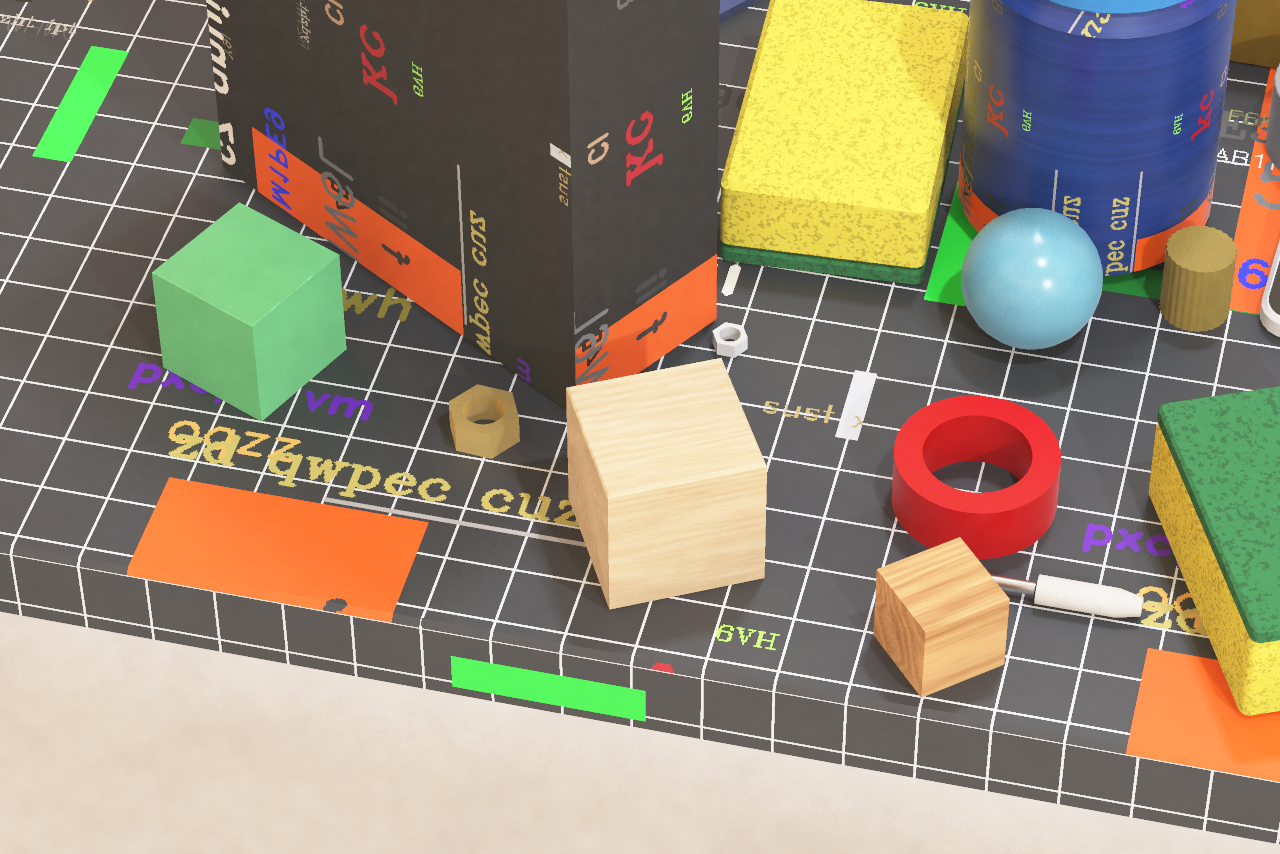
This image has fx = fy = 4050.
The cap at (1198, 278) lies at roughly 1.2 m from the camera.
The camera sees the nut at (729, 333) at a depth of 1.2 m.
Seen from the camera, the plug at (1076, 595) lies at a depth of 1.2 m.
